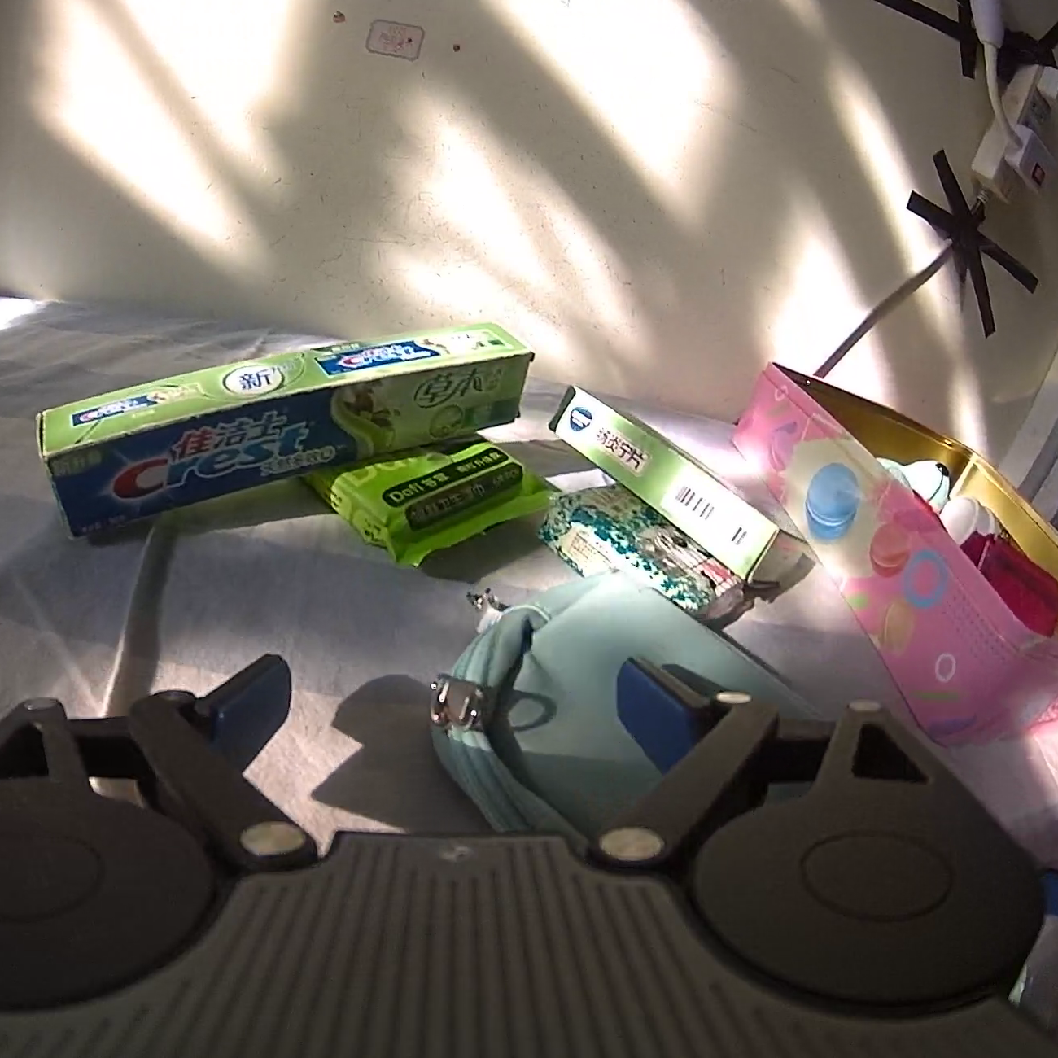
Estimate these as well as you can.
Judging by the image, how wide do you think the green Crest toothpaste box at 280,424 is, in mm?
47 millimetres
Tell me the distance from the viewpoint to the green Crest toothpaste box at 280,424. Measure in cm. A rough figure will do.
It's about 21 centimetres away.
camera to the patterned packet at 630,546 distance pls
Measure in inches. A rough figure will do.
It's roughly 9 inches from the lens.
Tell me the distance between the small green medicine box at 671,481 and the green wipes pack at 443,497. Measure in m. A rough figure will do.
approx 0.10 metres
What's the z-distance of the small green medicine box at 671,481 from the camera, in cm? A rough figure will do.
Close to 25 centimetres.
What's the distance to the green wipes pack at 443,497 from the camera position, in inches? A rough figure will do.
Depth: 9 inches.
